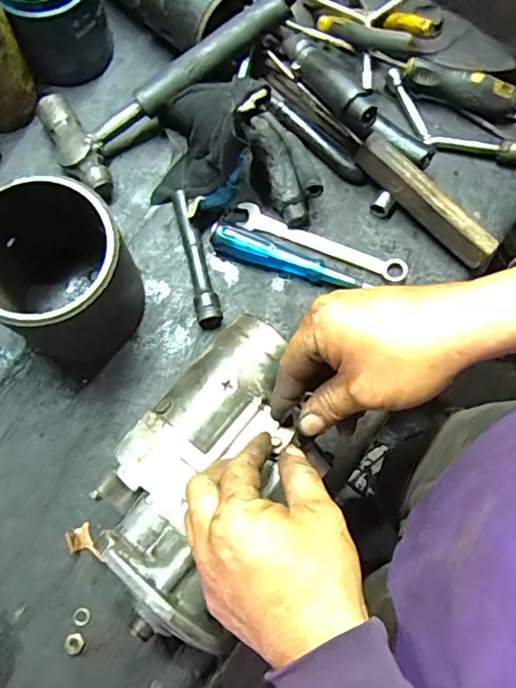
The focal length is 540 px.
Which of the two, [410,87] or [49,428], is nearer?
[49,428]

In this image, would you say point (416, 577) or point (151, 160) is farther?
point (151, 160)

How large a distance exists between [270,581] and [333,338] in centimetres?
13.6

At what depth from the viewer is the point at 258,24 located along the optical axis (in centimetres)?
47.6

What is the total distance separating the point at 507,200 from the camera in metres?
0.514

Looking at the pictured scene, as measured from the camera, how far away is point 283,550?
0.936ft

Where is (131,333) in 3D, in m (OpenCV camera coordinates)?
(-0.114, -0.009, 0.486)

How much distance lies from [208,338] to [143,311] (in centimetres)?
6.4

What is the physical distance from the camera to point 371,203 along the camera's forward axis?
1.686ft

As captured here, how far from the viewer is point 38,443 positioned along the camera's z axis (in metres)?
0.461

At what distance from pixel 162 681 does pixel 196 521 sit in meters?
0.191

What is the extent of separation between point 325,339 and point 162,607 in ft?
0.640

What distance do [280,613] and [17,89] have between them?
0.494m

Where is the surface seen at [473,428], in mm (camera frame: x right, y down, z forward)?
(216, 84, 538)

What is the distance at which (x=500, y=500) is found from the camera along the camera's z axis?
257 mm

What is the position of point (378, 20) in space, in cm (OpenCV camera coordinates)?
(11.4, -30.5, 50.6)

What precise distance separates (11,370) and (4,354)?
0.61 inches

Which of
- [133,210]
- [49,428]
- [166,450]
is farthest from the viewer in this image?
[133,210]

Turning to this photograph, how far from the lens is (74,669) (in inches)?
16.57

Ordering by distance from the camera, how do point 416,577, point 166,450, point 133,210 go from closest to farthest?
1. point 416,577
2. point 166,450
3. point 133,210

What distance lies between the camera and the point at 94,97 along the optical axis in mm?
542

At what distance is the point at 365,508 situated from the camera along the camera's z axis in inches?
46.97

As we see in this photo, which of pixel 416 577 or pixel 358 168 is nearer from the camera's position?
pixel 416 577
